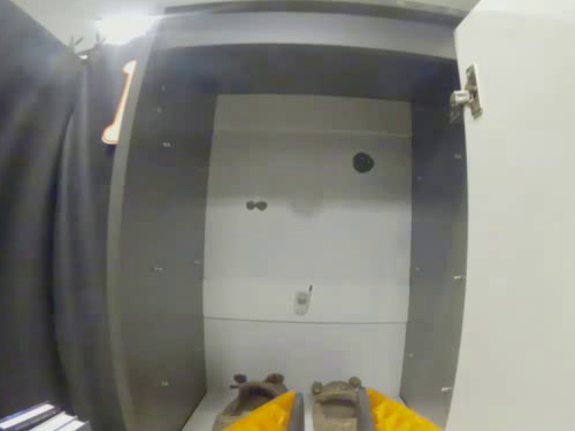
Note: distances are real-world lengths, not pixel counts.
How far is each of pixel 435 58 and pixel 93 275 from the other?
0.83 m

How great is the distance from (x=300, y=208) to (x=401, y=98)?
28.4cm

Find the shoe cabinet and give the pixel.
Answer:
[288, 162]

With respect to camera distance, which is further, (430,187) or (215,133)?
(215,133)

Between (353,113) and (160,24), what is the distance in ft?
1.27

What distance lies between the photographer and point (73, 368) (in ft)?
2.47

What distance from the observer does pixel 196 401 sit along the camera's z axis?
1.672ft

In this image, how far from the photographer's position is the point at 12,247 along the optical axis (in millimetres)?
717

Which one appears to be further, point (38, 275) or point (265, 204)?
point (38, 275)

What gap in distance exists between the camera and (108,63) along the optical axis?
2.997 ft

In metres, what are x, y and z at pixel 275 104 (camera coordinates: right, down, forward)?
(-0.025, -0.225, 0.638)

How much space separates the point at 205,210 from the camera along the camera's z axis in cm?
61.7

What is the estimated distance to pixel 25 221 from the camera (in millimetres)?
768

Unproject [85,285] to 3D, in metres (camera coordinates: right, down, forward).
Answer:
(-0.482, 0.176, 0.787)

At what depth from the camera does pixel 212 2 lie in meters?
0.36

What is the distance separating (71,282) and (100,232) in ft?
0.51

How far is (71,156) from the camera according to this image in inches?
33.08
